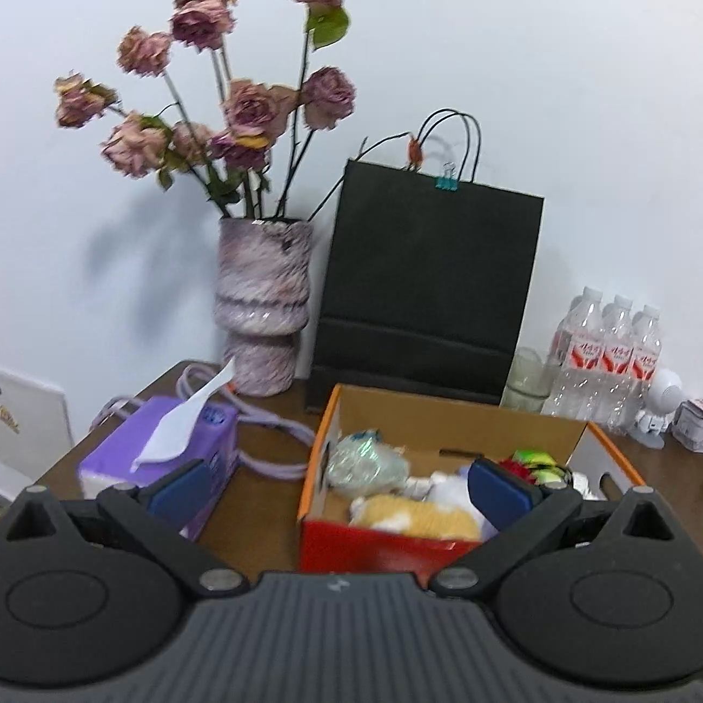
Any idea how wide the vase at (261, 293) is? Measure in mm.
Around 128 mm, I'd say.
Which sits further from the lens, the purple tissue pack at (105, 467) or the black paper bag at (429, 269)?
The black paper bag, I'd say.
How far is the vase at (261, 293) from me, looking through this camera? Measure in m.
Close to 0.498 m.
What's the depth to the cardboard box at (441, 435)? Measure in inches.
Somewhere near 18.8 in.
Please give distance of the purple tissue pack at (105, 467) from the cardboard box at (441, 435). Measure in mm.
I get 371 mm.
